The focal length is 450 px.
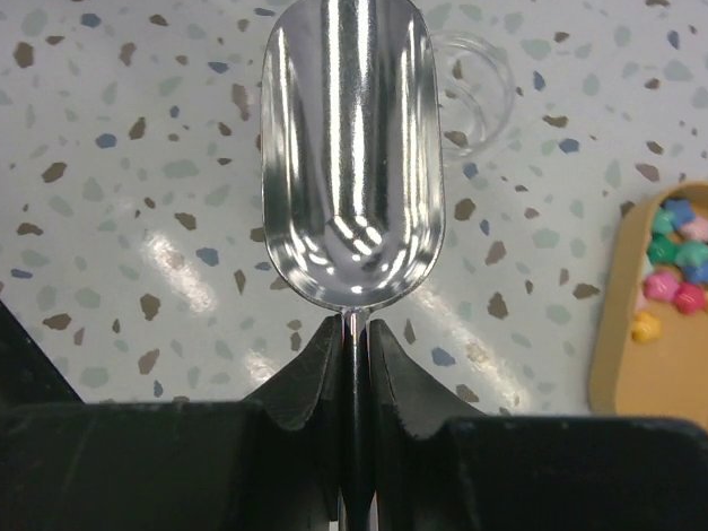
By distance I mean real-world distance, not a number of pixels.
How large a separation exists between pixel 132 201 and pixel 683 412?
0.442 metres

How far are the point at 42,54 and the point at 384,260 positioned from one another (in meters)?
0.371

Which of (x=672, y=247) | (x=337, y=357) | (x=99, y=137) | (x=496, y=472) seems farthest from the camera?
(x=99, y=137)

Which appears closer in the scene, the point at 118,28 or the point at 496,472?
the point at 496,472

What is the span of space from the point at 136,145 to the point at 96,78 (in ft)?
0.208

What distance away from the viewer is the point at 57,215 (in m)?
0.338

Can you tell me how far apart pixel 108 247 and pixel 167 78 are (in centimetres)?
13.9

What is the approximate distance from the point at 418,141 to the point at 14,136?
35.6 cm

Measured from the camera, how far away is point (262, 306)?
1.088ft

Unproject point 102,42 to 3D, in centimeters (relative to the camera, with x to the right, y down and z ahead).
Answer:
(-19.9, -17.6, 35.3)

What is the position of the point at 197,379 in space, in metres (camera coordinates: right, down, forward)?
(-0.115, 0.083, 0.326)

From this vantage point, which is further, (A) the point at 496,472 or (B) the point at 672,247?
(B) the point at 672,247

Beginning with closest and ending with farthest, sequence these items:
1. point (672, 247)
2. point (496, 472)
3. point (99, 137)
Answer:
point (496, 472) < point (672, 247) < point (99, 137)

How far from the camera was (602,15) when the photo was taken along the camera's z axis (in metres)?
0.357

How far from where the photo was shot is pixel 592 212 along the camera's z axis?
1.114 ft

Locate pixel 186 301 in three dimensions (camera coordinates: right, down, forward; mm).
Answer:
(-124, 27, 332)

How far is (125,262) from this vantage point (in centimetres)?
33.5

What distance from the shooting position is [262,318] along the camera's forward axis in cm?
33.1

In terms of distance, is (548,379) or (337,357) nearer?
(337,357)

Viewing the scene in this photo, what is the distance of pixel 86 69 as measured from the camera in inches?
13.80

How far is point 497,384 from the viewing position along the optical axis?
32.6cm

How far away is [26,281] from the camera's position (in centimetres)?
33.3

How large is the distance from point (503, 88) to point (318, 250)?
283mm
